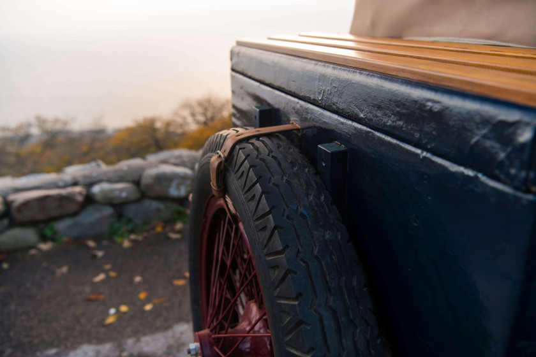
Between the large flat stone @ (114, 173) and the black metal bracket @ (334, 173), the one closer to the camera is the black metal bracket.
